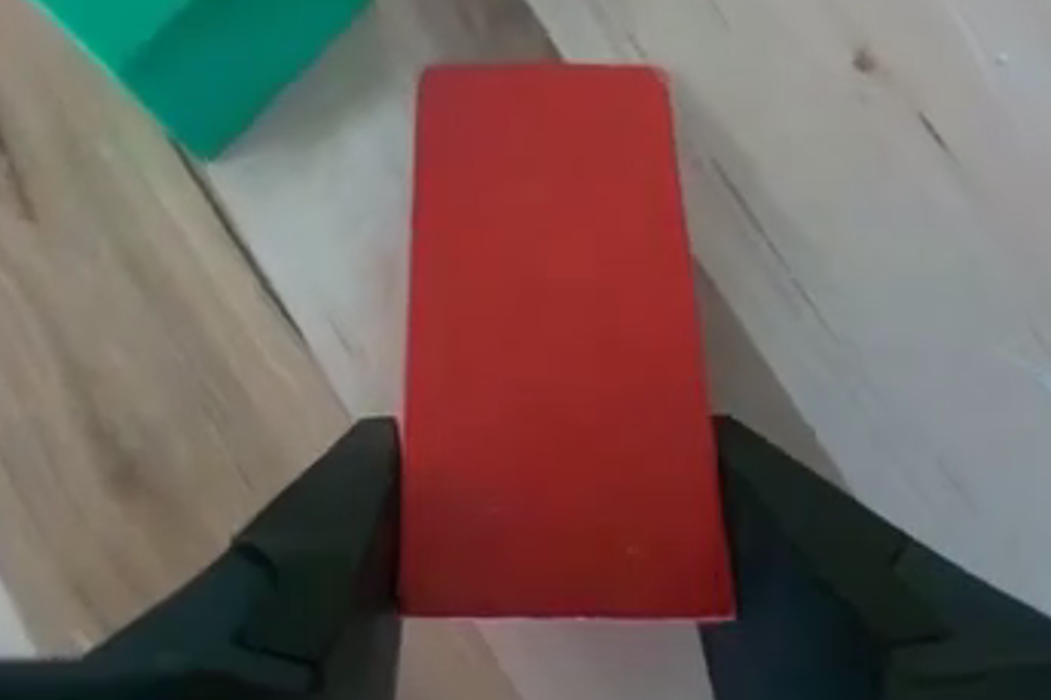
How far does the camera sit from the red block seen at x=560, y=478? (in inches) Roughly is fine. 4 inches
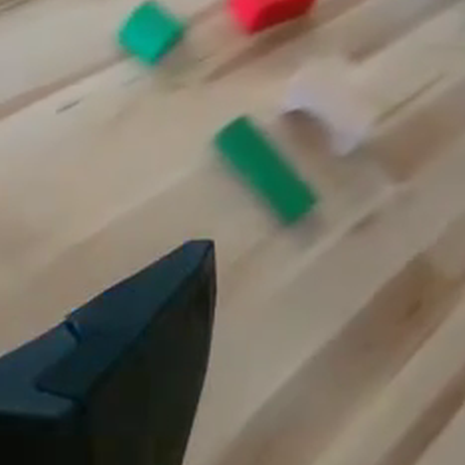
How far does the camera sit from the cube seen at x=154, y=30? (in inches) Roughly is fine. 17 inches
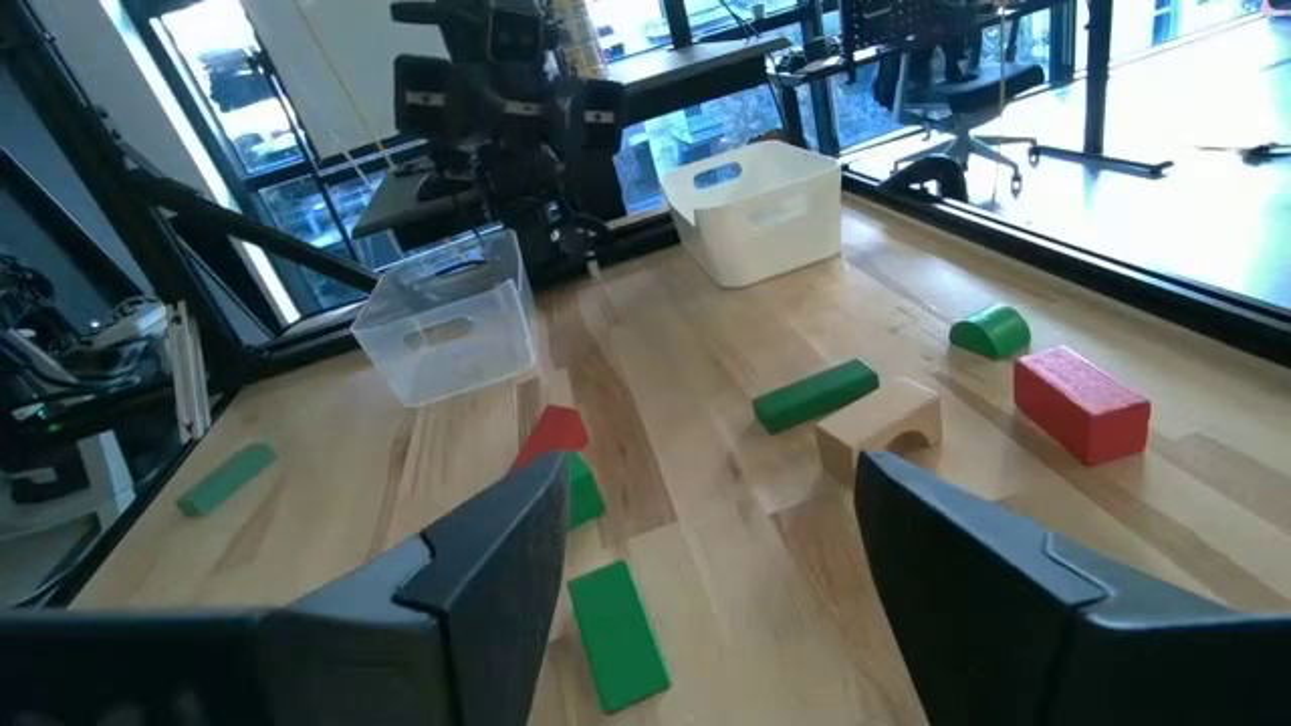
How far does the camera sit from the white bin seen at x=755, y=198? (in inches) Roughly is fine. 22 inches
